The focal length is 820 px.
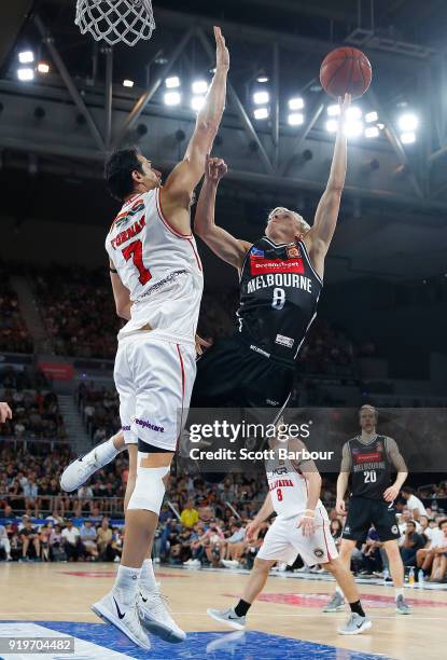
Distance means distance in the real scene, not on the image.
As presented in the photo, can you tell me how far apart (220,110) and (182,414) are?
5.26ft

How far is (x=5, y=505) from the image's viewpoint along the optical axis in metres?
19.6

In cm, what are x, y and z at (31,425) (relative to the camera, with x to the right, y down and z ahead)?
(-563, 280, 2398)

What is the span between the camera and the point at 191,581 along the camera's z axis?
13.3m

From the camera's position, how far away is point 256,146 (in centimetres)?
1956

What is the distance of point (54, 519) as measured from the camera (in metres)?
19.0

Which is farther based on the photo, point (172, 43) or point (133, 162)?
point (172, 43)

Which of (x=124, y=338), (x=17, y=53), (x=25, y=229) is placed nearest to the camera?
(x=124, y=338)

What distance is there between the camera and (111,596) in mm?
3912

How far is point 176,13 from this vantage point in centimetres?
1819

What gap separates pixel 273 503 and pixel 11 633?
2630 millimetres

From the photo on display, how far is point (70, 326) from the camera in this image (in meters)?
29.2

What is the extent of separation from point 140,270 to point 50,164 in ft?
58.2

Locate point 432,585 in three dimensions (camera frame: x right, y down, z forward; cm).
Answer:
(342, 417, 1336)

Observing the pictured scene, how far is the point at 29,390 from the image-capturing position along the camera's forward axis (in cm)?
2583

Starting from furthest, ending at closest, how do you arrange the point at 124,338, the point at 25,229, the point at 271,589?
the point at 25,229 > the point at 271,589 > the point at 124,338

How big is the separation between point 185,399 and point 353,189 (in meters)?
17.3

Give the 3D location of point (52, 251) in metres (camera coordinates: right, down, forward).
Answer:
(-6.45, -2.94, 30.77)

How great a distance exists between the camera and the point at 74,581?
12414mm

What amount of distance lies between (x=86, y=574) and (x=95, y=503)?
6.09 meters

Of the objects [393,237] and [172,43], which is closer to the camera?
[172,43]

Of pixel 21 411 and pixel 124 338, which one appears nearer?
pixel 124 338

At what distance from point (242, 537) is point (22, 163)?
10.8 metres
